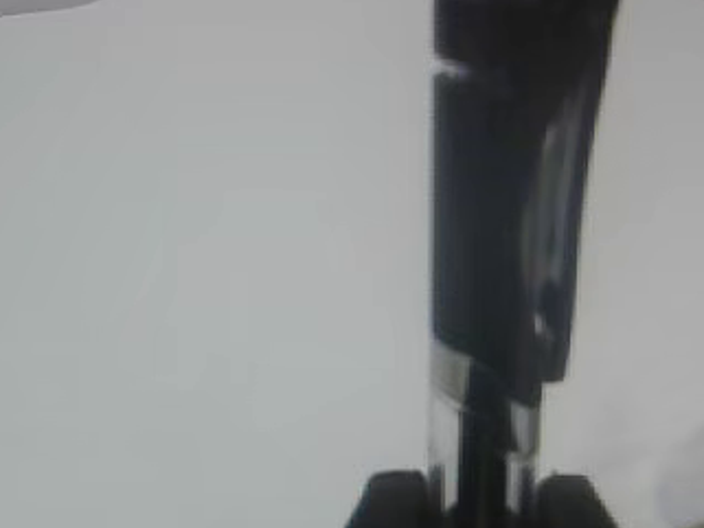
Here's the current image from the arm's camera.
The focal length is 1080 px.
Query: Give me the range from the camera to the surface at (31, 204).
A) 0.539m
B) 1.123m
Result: A) 0.539m
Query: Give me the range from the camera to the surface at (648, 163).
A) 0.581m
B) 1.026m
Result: A) 0.581m
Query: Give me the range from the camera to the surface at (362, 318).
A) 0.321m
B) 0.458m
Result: B) 0.458m
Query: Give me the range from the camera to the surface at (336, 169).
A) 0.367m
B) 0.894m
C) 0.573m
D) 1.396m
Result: C) 0.573m
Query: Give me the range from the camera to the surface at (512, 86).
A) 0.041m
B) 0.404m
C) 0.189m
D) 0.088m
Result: D) 0.088m
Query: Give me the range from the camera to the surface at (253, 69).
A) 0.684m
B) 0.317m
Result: A) 0.684m
